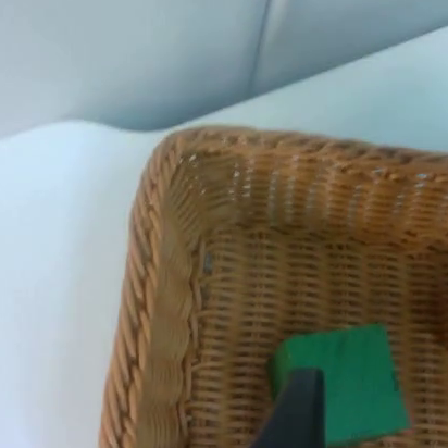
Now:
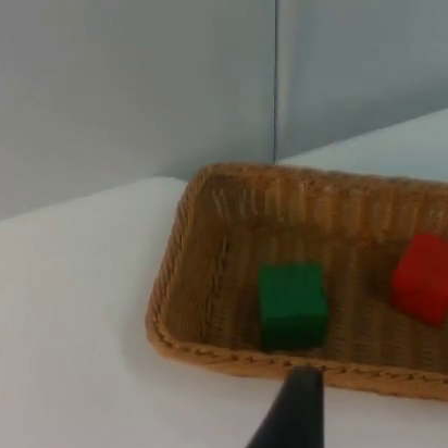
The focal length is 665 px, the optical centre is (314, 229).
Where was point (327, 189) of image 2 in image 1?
[375, 175]
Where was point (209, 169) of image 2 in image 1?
[179, 141]
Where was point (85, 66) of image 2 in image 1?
out of view
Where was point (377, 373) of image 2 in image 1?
out of view
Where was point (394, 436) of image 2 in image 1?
out of view
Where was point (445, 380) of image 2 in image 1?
out of view
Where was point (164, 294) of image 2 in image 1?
[126, 410]
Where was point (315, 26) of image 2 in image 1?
out of view
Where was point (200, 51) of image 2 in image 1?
out of view
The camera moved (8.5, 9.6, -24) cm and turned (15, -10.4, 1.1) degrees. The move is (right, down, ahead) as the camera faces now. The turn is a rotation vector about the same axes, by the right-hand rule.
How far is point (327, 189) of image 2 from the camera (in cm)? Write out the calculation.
In image 1: (375, 175)
Lens distortion: small
With the camera's turn undone = (375, 175) rotated by (-15, 10.4, -1.1) degrees = (503, 350)
Parallax in x = 503 - 327 = 176 px
Pixels from centre = 503 - 314 = 189 px
Depth = (focal length * move right - pixels from centre * move ahead) / parallax = (665 * 8.5 - 189 * (-24)) / 176 = (5652.5 - (-4536)) / 176 = 10188.5 / 176 = 57.9 cm
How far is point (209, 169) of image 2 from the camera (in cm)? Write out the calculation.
In image 1: (179, 141)
Lens distortion: small
With the camera's turn undone = (179, 141) rotated by (-15, 10.4, -1.1) degrees = (302, 318)
Parallax in y = 318 - 169 = 149 px
Pixels from centre = 318 - 229 = 89 px
Depth = (focal length * move down - pixels from centre * move ahead) / parallax = (665 * 9.6 - 89 * (-24)) / 149 = (6384 - (-2136)) / 149 = 8520 / 149 = 57.2 cm
